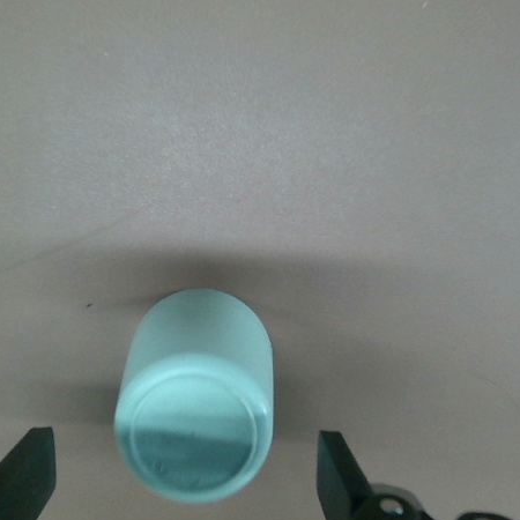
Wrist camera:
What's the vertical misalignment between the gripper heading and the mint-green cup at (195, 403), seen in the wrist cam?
up by 0.8 inches
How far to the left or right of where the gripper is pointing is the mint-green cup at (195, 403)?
right by 0.1 inches
